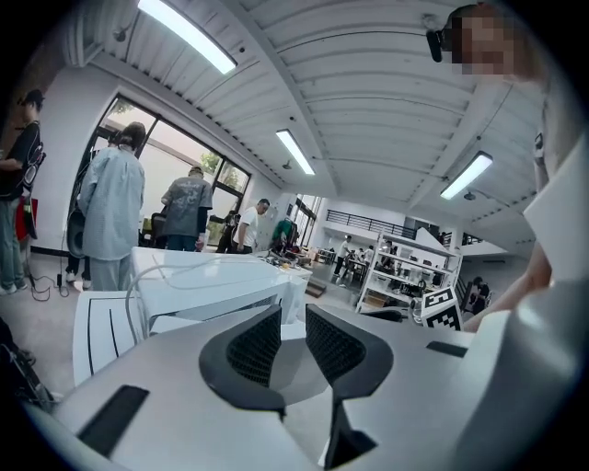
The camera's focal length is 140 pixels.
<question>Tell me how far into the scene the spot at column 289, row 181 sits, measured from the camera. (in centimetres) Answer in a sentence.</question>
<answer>The spot at column 289, row 181 is at a depth of 437.2 centimetres.</answer>
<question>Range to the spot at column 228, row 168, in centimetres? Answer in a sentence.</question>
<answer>From where the picture was taken, the spot at column 228, row 168 is about 311.2 centimetres away.</answer>
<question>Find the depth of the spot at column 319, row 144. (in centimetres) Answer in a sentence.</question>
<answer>The distance between the lens and the spot at column 319, row 144 is 206.8 centimetres.</answer>
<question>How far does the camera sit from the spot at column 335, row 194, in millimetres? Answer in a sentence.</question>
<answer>The camera is separated from the spot at column 335, row 194 by 3825 millimetres.</answer>
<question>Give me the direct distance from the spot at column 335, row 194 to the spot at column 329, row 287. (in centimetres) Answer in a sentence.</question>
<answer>Between the spot at column 335, row 194 and the spot at column 329, row 287, the distance is 265.5 centimetres.</answer>
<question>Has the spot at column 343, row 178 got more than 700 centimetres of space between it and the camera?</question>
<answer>No.</answer>
